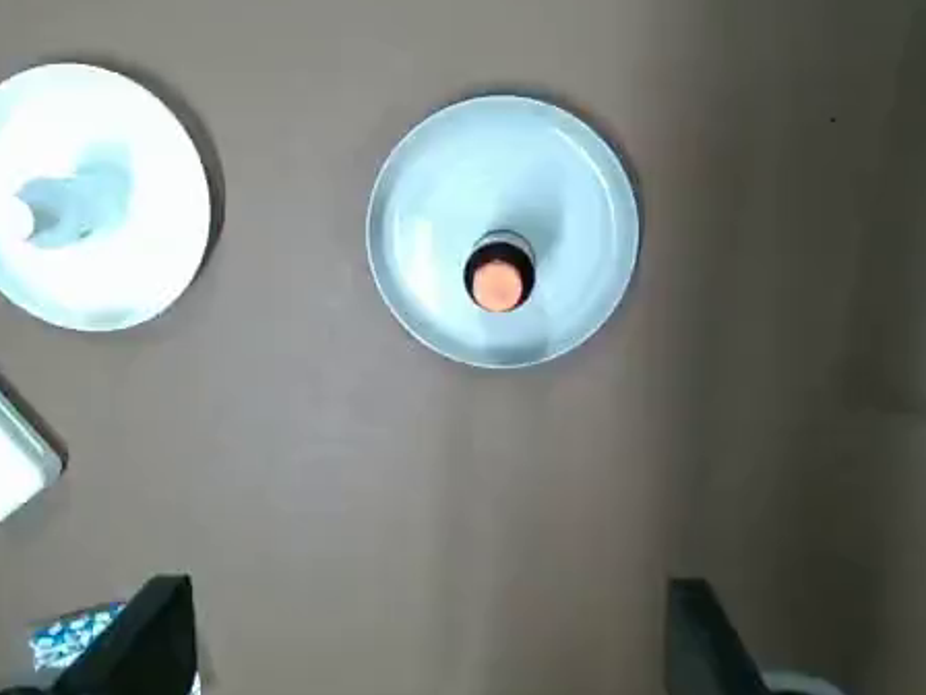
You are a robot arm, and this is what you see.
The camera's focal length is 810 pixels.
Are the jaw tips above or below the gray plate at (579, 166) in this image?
below
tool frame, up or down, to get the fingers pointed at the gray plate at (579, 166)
up
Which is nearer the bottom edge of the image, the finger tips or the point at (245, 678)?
the point at (245, 678)
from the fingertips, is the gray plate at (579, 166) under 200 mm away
no
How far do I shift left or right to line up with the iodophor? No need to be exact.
right: 17 mm
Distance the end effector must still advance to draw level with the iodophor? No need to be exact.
320 mm
